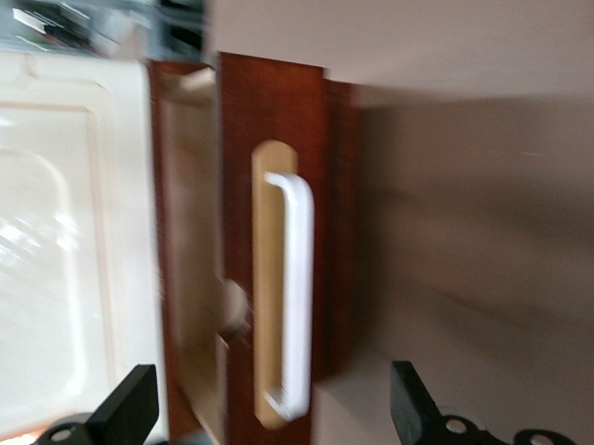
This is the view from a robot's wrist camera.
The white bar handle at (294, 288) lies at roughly 25.8 cm from the camera.
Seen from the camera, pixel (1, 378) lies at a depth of 30.3 cm.
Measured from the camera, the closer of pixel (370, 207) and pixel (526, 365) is pixel (526, 365).
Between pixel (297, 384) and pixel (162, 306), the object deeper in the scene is pixel (162, 306).
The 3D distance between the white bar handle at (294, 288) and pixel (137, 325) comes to 17.4 cm.
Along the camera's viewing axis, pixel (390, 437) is 40.9 cm out.
